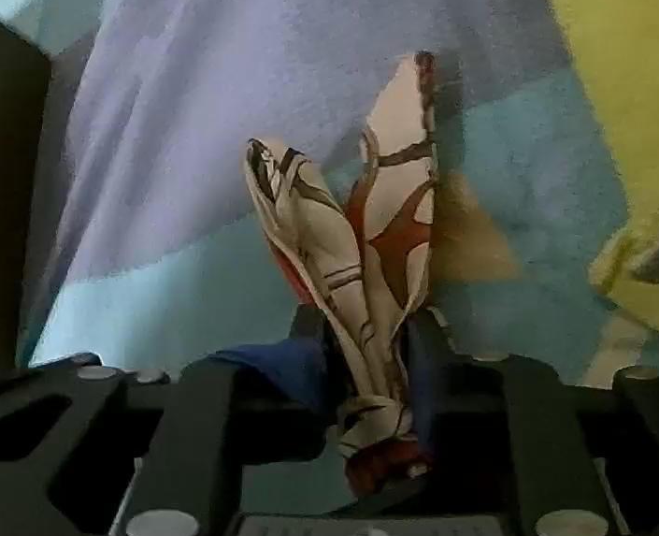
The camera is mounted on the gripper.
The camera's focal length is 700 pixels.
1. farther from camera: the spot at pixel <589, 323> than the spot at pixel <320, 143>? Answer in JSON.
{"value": false}
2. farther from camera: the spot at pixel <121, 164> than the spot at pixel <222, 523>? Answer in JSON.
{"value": true}
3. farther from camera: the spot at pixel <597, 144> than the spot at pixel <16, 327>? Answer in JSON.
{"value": false}
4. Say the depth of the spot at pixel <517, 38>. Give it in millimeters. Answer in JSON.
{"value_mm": 170}
